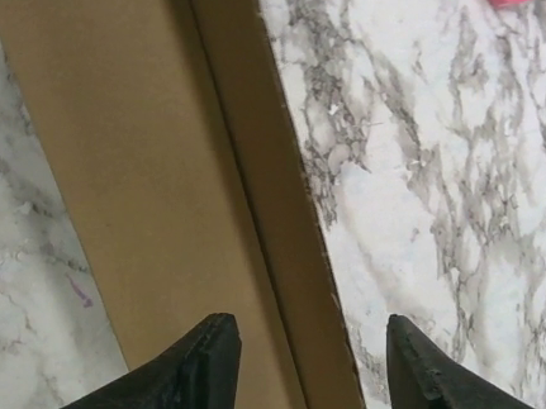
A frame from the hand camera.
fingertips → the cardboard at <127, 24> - 4.6 inches
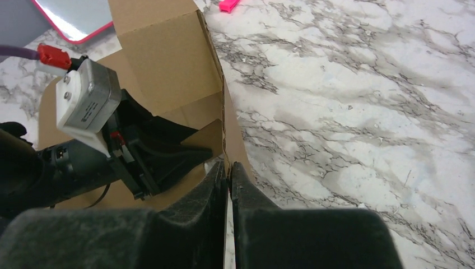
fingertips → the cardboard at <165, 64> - 3.6 inches
